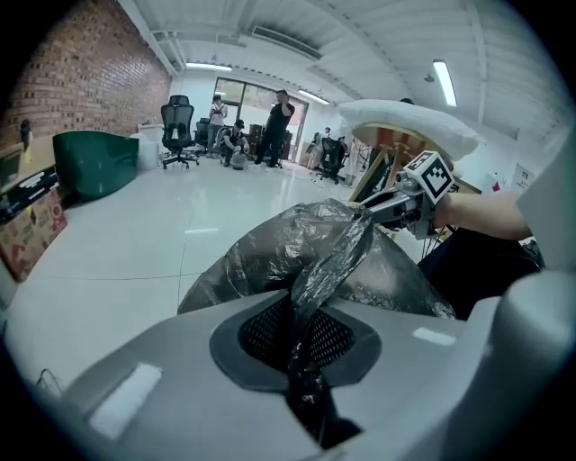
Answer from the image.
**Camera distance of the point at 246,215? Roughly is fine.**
0.98 m

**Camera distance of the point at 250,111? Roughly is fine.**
3.67 m

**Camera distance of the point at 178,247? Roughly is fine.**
0.56 m

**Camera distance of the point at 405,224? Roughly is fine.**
0.24 m

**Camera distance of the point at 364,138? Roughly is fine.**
0.67 m

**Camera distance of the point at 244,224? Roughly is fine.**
0.88 m

